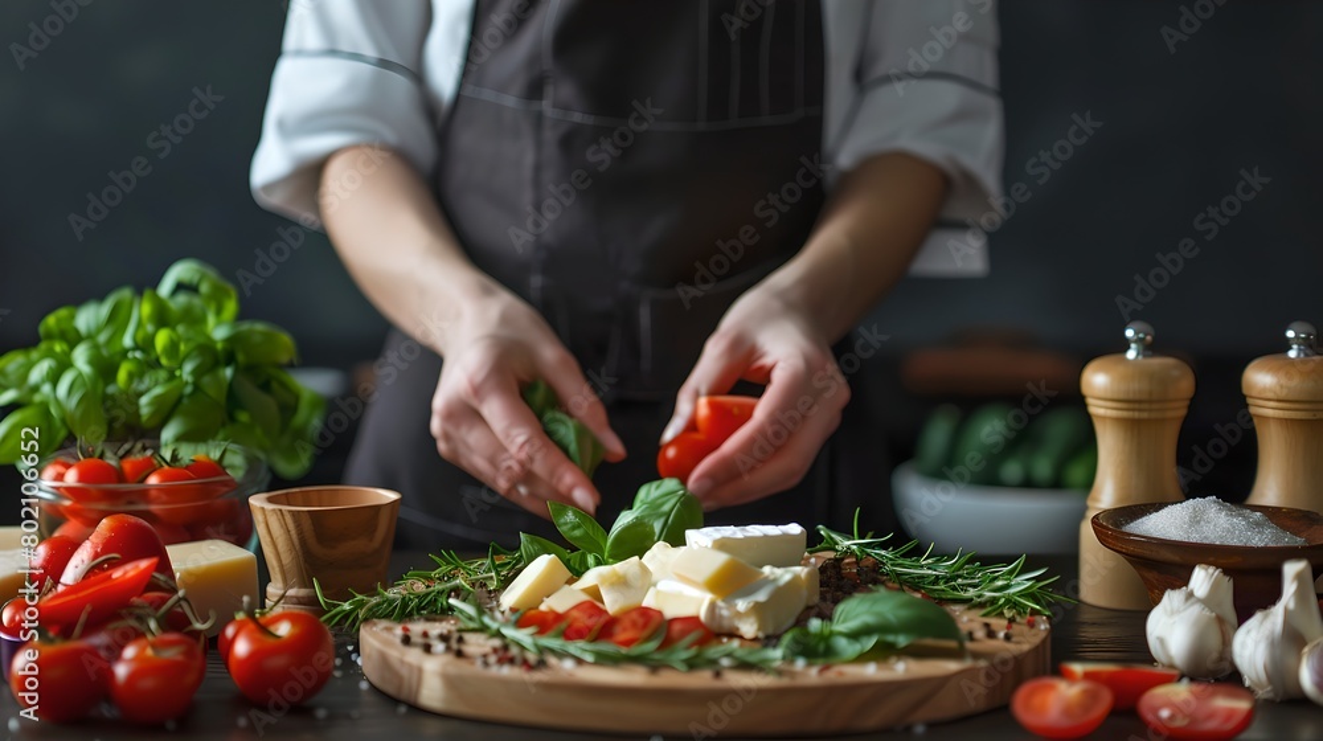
Check which of the wooden pepper grinder seen at column 1130, row 454 and the rosemary sprig seen at column 617, row 653 is farther from the camera.
A) the rosemary sprig
B) the wooden pepper grinder
Answer: B) the wooden pepper grinder
Give me the depth of the spot at pixel column 508, row 634.
A) 68cm
B) 99cm
Answer: B) 99cm
Which is the far one, the fresh herb sprig seen at column 947, row 573 or the spot at pixel column 409, row 225?
A) the spot at pixel column 409, row 225
B) the fresh herb sprig seen at column 947, row 573
Answer: A) the spot at pixel column 409, row 225
For this image, is the camera closer to the spot at pixel column 700, row 94 or not, when compared with the wooden cup?
A) Yes
B) No
Answer: B) No
what depth is the spot at pixel column 540, row 213 at
A) 152cm
B) 652cm
C) 315cm
D) 74cm
Answer: A) 152cm
